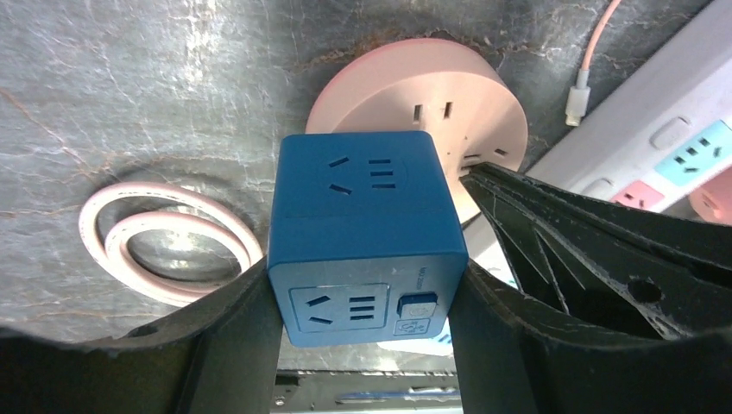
Prompt: Looking down the gripper's axis, how far ahead of the tips is the white power strip located at (672, 99)? I need it in mm.
Response: 61

Prompt: Is the gap between the fingertips and the blue cube plug smaller than 20 mm? Return a boolean.
Response: false

Prompt: Quick one: is the round socket located at (423, 85) leftward of the tool tip? Return a boolean.
Response: false

Prompt: What's the sideways correction so the jaws line up with the white power strip located at (672, 99)? I need it in mm. Positive means right.
Response: 137

